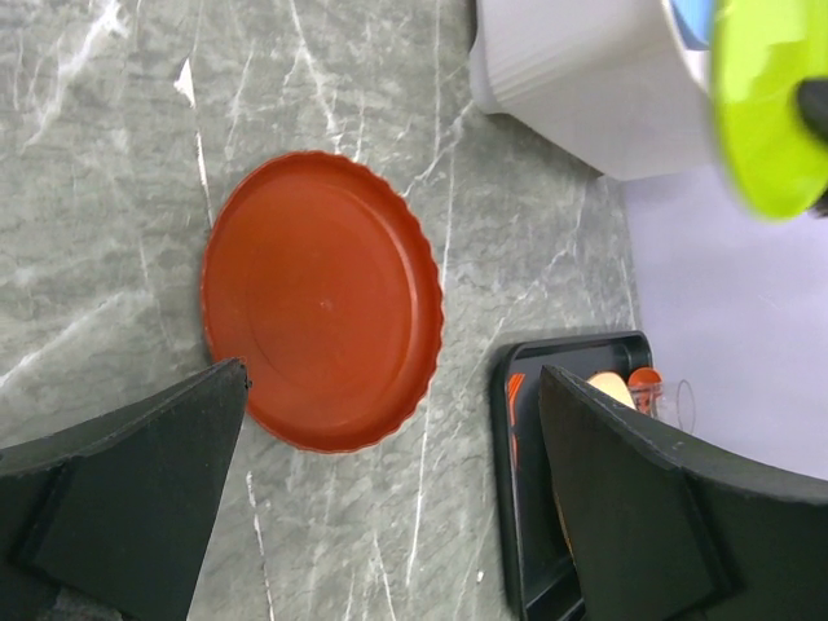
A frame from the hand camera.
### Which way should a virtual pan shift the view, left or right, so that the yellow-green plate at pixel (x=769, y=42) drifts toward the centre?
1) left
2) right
2)

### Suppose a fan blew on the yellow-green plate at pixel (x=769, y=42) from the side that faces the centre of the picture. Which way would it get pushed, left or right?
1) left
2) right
2)

